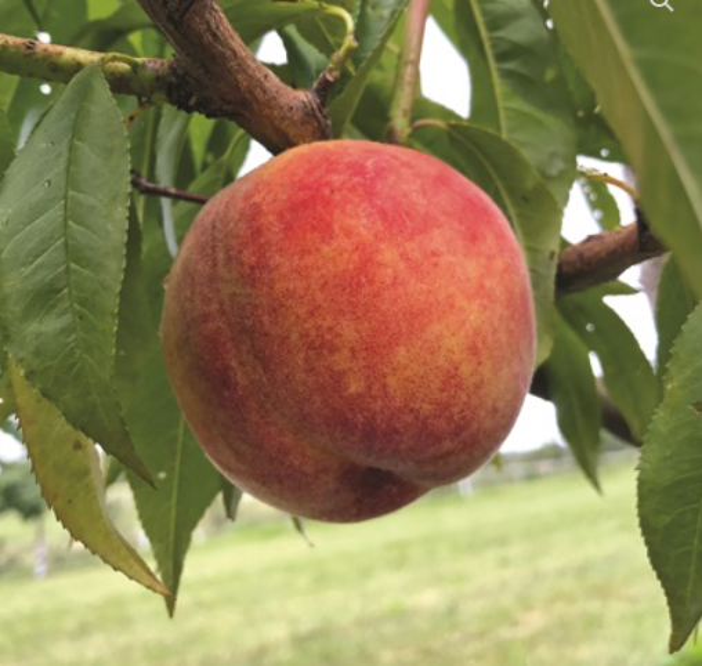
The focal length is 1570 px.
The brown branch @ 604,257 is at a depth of 38.9 cm.
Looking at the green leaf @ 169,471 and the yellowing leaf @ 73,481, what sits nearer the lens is the yellowing leaf.
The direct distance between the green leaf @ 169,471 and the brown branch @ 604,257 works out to 12.1 cm.
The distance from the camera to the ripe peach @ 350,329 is 30.1 cm.
